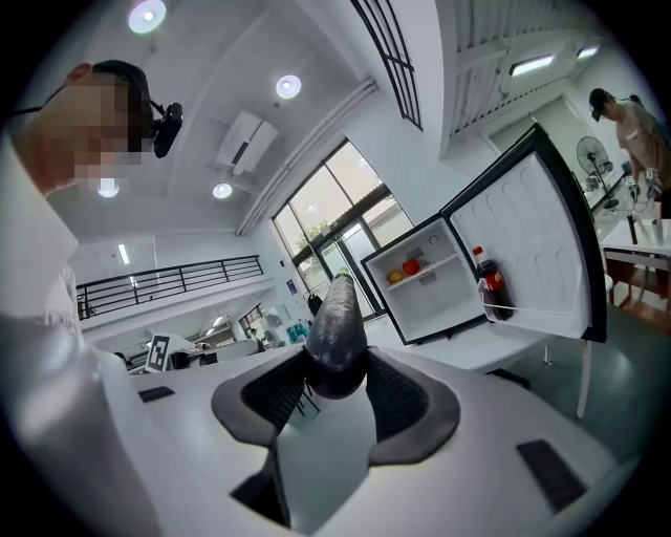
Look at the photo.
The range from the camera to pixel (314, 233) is 14.2 ft.
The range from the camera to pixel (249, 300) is 16.1 ft.
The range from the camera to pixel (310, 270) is 14.9 ft.
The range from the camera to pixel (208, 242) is 12.7 ft.
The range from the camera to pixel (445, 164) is 7.5 ft.
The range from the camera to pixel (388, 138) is 9.0 ft.
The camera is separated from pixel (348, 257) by 13.0 ft.
